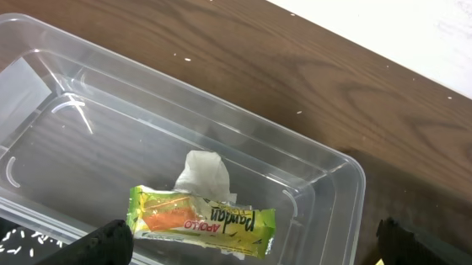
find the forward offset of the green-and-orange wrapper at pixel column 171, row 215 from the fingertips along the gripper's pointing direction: Approximately 11.6 centimetres.
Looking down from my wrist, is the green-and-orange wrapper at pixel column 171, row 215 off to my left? Yes
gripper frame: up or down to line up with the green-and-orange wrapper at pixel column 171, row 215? Down.
